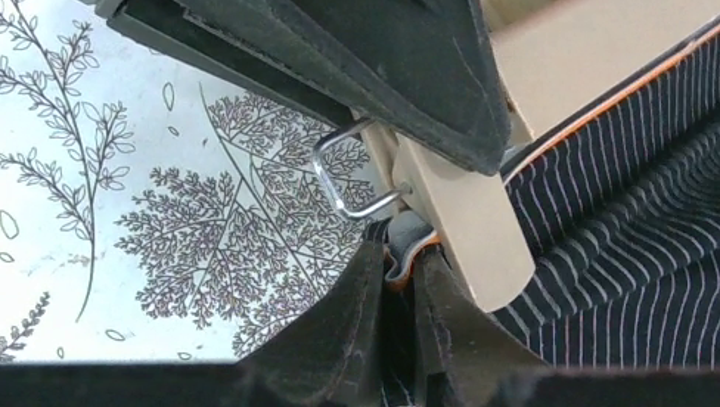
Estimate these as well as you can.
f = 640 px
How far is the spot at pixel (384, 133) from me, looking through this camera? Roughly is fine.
0.14 m
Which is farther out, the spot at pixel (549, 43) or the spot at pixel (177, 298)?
the spot at pixel (177, 298)
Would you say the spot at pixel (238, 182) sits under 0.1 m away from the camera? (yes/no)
no
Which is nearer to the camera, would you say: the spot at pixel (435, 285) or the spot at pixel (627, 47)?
the spot at pixel (435, 285)
